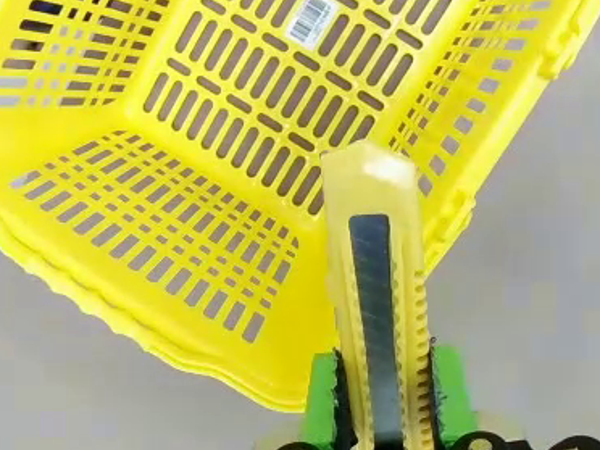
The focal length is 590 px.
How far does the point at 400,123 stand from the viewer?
0.41 m

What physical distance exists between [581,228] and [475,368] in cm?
14.9

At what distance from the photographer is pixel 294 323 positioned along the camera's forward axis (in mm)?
339

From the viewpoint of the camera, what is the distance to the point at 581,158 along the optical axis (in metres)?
0.42

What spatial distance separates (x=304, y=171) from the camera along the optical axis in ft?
1.44

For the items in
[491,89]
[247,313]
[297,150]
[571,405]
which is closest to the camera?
[491,89]

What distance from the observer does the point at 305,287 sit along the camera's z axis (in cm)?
37.4

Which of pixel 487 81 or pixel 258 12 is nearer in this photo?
pixel 487 81

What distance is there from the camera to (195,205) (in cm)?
39.4

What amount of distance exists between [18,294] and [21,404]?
0.13 meters

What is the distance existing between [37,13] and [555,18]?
0.26 meters

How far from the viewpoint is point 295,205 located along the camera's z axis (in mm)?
448

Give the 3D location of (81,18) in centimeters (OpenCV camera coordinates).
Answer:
(-13.3, -12.2, 32.0)

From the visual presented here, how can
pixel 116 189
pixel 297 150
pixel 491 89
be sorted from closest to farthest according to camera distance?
pixel 491 89 < pixel 116 189 < pixel 297 150

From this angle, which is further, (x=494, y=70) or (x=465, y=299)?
(x=465, y=299)

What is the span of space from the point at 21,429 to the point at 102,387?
13.3 centimetres

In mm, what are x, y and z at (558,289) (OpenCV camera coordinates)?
(212, 54, 446)

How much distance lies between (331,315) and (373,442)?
189 mm

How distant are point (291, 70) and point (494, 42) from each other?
0.17m

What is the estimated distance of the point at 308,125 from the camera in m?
0.43

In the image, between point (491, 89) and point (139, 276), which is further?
point (139, 276)

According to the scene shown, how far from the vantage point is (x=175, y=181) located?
410 mm

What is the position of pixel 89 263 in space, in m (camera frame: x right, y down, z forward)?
(-0.109, 0.020, 0.289)
